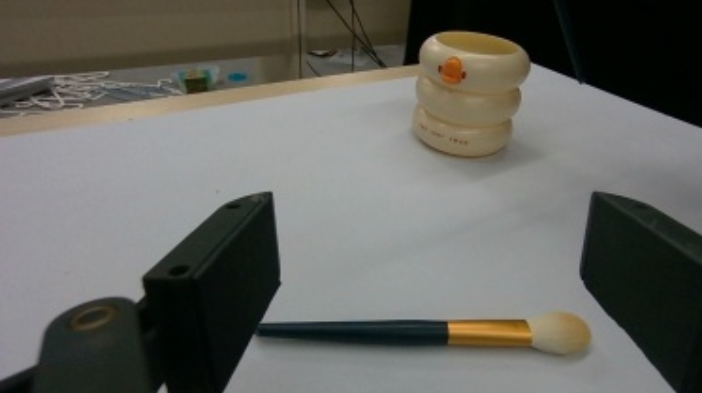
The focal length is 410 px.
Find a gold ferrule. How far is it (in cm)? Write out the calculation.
Position in the image: (494, 331)
Endpoints: (448, 332), (531, 332)
Size in the image = 531 - 448 = 83 px
Real size ≈ 4.6 cm
Distance from the camera = focal length · real size / size in the image = 410 · 4.6 / 83 = 22.7 cm
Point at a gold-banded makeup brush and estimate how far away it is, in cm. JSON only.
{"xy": [556, 331], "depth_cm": 21.9}
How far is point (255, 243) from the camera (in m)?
0.084
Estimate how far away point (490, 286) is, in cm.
26.3
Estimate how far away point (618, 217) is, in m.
0.093
